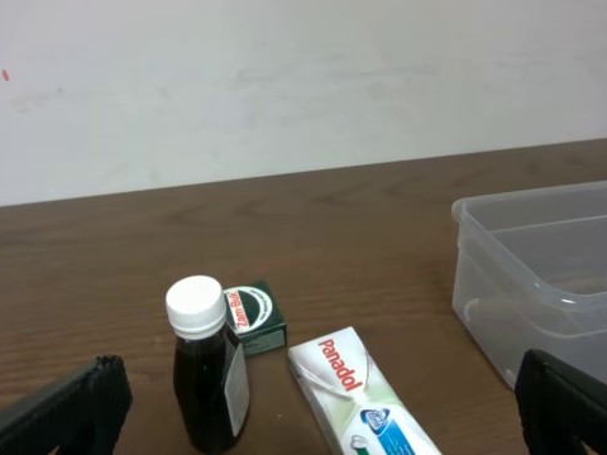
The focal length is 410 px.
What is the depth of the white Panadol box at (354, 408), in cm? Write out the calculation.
True size ~ 4.8 cm
Endpoints: (324, 430), (389, 384)
Size in the image = sqrt((389 - 324)**2 + (430 - 384)**2) = 80 px
Depth = focal length * true size / size in the image = 410 * 4.8 / 80 = 24.6 cm
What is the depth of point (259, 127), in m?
0.584
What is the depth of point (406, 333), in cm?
33.6
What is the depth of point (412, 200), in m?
0.544
